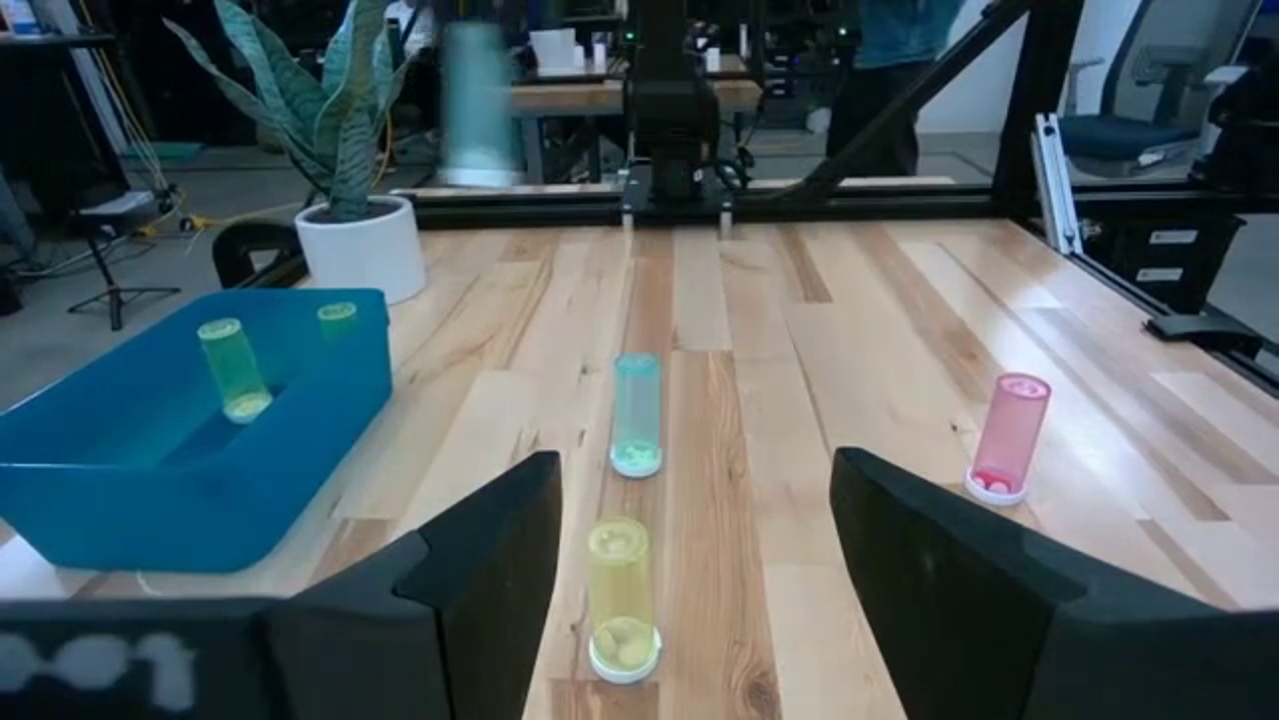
**Question:** If you number the objects in this photo along a horizontal line so that the pale yellow bottle @ <620, 577> gets a larger number than the pink bottle @ <1020, 407>, do you start counting from the right or left?
**Answer:** right

**Question:** If a wiper moved rightward across the whole photo, which would it pass later, the pale yellow bottle @ <620, 577> or the pink bottle @ <1020, 407>?
**Answer:** the pink bottle

